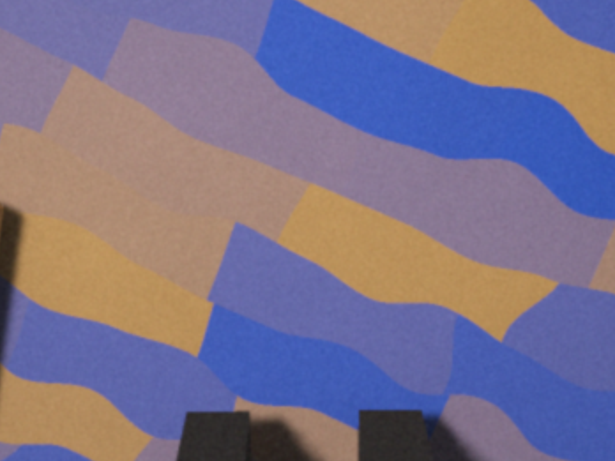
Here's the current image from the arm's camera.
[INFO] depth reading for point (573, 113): 14 cm
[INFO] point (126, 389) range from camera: 15 cm
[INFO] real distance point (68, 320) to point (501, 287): 8 cm
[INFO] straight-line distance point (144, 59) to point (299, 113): 3 cm
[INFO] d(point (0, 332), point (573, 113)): 11 cm
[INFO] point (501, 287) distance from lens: 14 cm
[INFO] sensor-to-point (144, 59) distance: 14 cm
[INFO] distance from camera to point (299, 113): 14 cm
